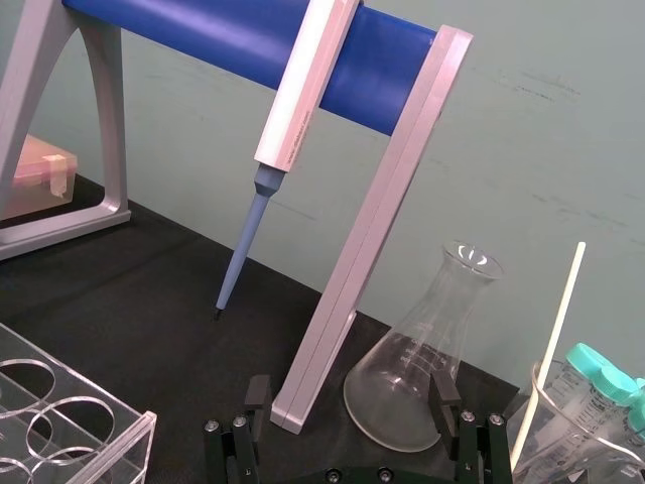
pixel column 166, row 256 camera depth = 0.416 m
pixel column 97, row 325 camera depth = 0.306 m
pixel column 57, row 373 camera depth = 0.191 m
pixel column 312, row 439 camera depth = 0.279 m
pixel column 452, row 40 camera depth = 0.222 m
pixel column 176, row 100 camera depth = 0.730 m
